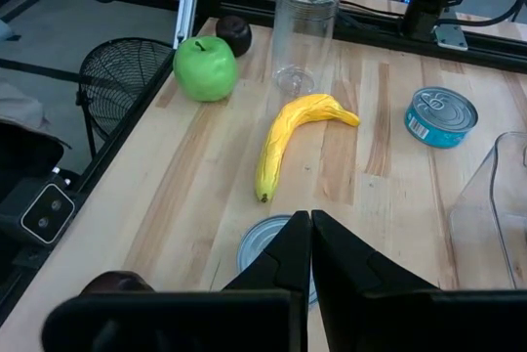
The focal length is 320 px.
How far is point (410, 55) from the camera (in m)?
0.539
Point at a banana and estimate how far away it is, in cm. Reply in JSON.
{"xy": [312, 108], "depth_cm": 39.5}
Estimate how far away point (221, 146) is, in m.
0.382
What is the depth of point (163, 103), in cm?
41.7
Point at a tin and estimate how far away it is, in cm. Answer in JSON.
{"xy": [440, 116], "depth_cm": 40.2}
